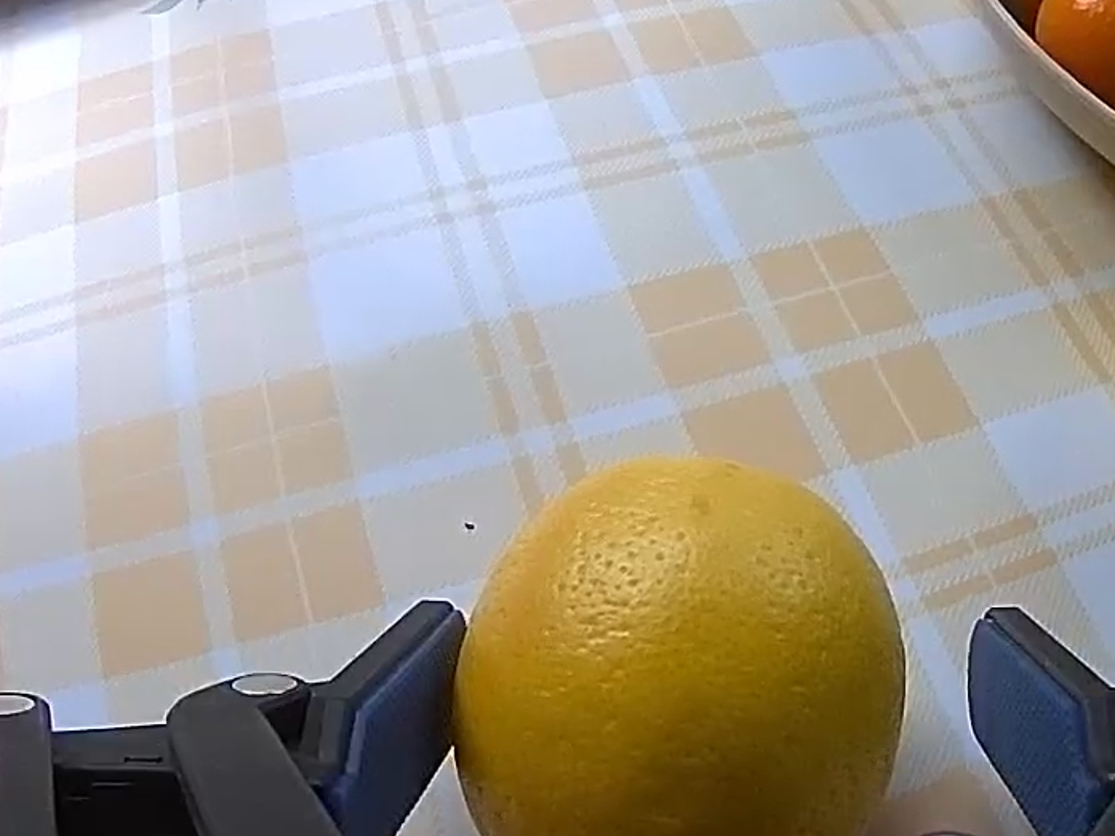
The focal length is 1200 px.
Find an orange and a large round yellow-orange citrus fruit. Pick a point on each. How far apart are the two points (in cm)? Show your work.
Orange: at (1114, 26), depth ~ 22.4 cm
Large round yellow-orange citrus fruit: at (677, 689), depth ~ 11.6 cm
Offset in the image plane ~ 12.9 cm
Depth offset = 22.4 - 11.6 = 10.8 cm
Distance = sqrt(offset in the image plane**2 + depth offset**2) = sqrt(12.9**2 + 10.8**2) = 16.8 cm
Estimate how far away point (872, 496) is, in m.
0.196
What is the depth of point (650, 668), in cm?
11.7
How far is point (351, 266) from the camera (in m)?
0.220
